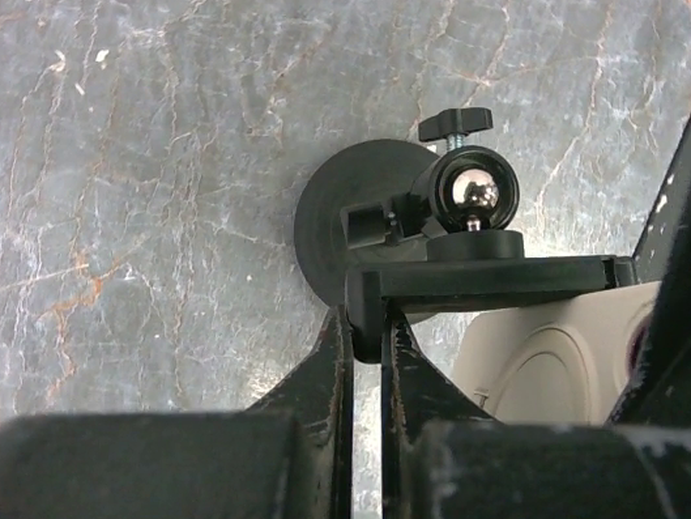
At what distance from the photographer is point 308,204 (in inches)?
12.09

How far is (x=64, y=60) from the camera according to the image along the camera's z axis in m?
0.305

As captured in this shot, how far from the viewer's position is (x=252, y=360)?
0.309 meters

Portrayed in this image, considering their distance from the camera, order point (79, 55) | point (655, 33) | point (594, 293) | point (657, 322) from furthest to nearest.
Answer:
point (655, 33) → point (79, 55) → point (594, 293) → point (657, 322)

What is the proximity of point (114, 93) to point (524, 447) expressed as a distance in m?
0.329

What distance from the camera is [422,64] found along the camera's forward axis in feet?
1.040

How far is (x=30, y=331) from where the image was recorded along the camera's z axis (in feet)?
0.993

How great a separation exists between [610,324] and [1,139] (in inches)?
13.01

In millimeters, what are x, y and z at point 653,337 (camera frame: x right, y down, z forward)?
(47, 12, 75)

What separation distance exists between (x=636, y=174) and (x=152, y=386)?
332 millimetres

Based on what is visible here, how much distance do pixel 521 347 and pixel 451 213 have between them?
1.72 inches

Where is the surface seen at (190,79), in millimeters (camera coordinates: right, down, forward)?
(-92, -107, 309)

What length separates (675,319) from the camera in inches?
2.83

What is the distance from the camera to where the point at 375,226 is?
17.3 centimetres

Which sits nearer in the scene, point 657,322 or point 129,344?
point 657,322

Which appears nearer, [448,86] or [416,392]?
[416,392]

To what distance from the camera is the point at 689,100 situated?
32.7cm

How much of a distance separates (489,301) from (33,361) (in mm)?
279

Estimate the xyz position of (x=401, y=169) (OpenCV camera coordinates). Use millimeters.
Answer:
(34, -55, 308)

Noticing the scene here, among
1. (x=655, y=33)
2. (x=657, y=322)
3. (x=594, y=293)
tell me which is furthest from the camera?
(x=655, y=33)

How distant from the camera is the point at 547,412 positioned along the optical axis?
0.406 ft

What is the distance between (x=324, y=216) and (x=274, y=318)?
0.068m

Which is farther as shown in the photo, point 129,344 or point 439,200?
point 129,344
